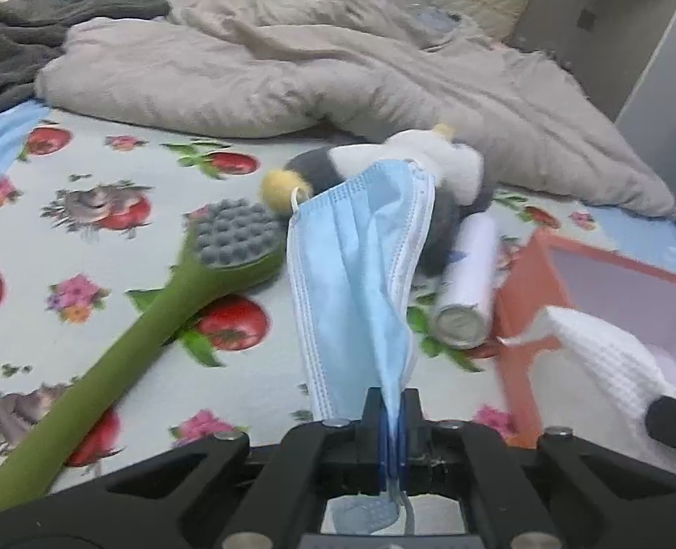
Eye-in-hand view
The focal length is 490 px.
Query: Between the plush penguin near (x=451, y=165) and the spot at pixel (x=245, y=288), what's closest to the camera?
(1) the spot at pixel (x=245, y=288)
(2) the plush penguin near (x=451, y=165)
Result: 1
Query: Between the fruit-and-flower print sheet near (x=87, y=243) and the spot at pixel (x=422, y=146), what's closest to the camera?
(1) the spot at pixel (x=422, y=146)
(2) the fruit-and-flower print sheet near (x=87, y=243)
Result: 2
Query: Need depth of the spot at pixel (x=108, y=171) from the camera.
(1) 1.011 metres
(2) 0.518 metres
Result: 2
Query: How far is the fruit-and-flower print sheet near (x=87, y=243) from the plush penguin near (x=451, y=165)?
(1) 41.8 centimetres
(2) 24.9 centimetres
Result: 1
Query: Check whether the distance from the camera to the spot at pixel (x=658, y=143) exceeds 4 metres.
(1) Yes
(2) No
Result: 2
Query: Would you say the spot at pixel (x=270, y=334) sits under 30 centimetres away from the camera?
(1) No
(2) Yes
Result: 1
